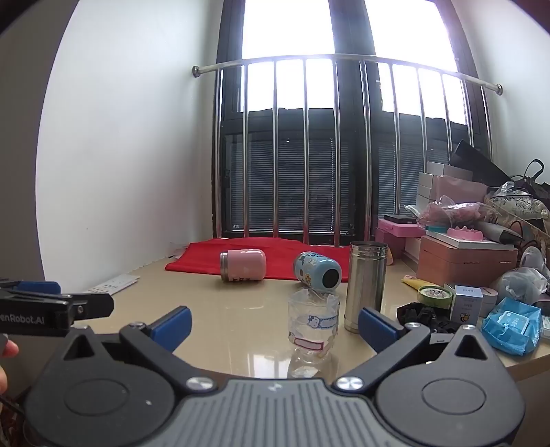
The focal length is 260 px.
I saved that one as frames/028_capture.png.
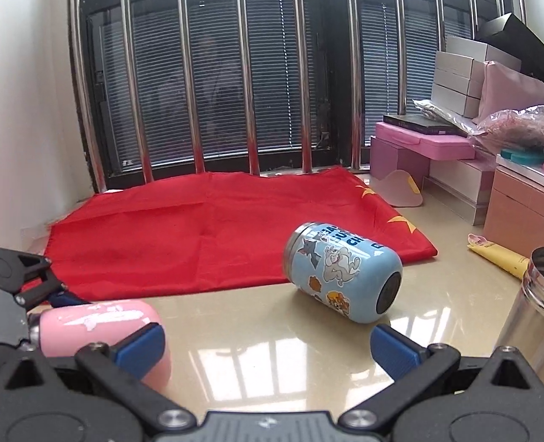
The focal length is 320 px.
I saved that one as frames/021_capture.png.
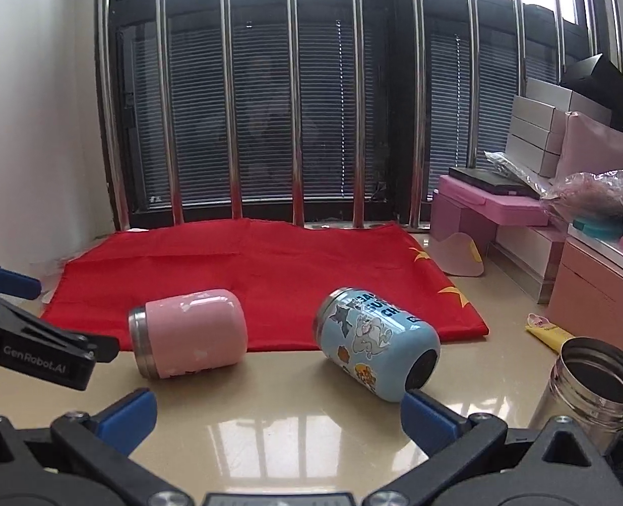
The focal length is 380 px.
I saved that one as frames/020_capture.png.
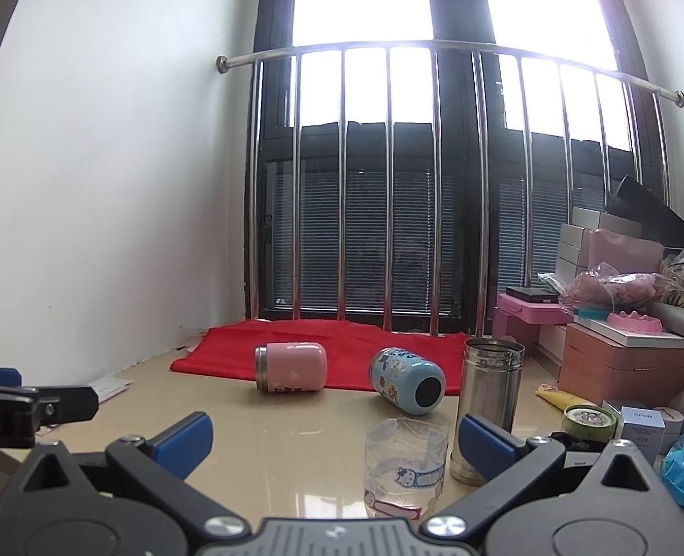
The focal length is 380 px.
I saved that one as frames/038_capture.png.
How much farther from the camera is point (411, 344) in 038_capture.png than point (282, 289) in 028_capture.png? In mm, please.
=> 261 millimetres
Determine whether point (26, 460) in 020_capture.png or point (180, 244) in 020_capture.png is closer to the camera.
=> point (26, 460) in 020_capture.png
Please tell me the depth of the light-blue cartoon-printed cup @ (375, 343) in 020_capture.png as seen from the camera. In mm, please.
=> 313 millimetres
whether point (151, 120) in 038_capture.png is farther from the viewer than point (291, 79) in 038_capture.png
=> no
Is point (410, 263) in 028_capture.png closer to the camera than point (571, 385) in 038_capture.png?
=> no
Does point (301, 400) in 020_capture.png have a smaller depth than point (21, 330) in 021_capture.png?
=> no
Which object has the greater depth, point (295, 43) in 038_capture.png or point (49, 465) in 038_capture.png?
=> point (295, 43) in 038_capture.png
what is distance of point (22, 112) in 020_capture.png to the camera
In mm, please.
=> 517 millimetres
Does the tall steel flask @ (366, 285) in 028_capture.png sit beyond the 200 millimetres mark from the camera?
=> yes
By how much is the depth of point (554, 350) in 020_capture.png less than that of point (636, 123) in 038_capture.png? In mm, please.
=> 457 millimetres
